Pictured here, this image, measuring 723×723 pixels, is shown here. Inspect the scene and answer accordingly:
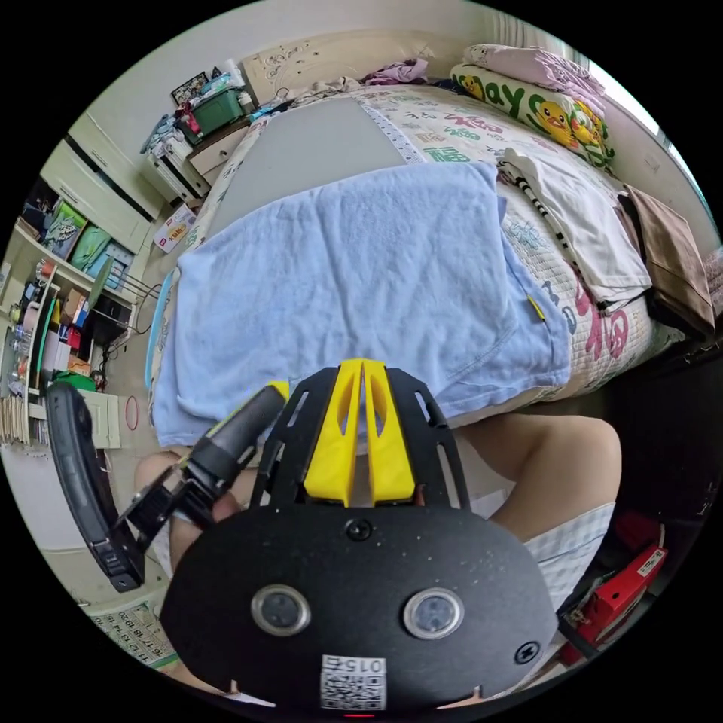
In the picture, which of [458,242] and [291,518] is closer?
[291,518]

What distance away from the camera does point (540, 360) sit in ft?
0.94

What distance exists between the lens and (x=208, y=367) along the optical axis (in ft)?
1.06

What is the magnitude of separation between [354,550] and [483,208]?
48.1cm

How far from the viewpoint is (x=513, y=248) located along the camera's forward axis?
13.03 inches

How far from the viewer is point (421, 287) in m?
0.32

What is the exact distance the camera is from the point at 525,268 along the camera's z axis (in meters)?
0.32

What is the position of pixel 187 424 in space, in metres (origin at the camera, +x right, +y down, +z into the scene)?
(-0.339, 0.105, 0.320)

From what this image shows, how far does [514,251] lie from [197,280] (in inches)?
26.10

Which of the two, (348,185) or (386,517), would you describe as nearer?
(386,517)

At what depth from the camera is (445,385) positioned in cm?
29.7

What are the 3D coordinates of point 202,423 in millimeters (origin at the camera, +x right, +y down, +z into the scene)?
(-293, 97, 316)

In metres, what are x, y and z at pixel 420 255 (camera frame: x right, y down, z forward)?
(0.093, -0.188, 0.317)

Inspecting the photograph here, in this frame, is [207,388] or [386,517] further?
[207,388]

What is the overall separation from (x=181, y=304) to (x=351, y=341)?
0.37m

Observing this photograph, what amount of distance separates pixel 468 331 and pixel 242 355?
0.37m

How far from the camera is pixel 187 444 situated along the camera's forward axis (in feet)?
1.10

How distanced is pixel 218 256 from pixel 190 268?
0.273ft

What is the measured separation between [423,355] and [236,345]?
310 millimetres

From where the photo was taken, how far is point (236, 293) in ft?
1.11

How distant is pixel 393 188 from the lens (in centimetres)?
31.2
